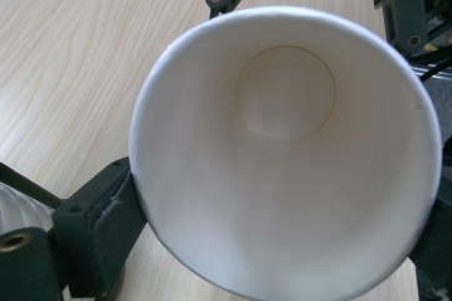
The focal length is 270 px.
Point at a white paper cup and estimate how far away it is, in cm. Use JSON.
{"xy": [285, 132], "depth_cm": 13.4}
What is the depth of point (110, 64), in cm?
29.9
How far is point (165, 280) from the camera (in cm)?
20.4
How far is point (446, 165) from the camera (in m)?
0.411
